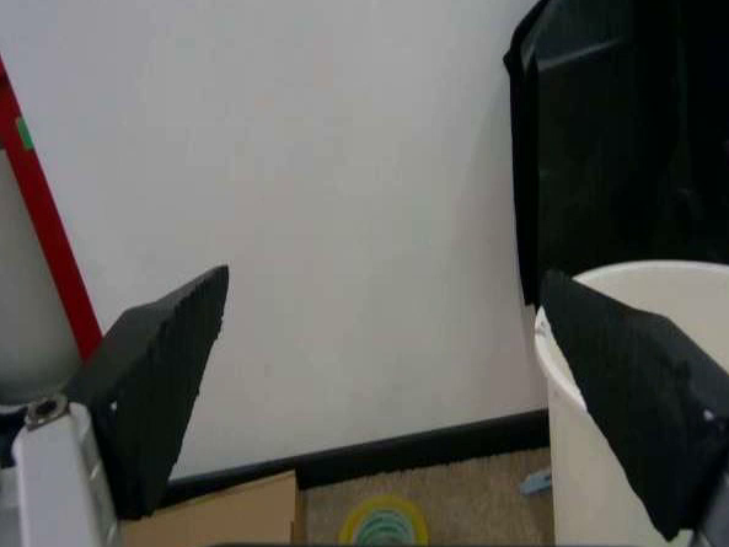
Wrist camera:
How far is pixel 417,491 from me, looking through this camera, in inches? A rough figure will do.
25 in

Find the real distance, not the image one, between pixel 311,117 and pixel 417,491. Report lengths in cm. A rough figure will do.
45 cm

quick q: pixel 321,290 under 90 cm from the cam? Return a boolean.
true

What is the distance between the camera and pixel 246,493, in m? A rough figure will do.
0.60 m

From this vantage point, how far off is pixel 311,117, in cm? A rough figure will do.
51 cm

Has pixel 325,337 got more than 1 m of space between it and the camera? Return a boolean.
false

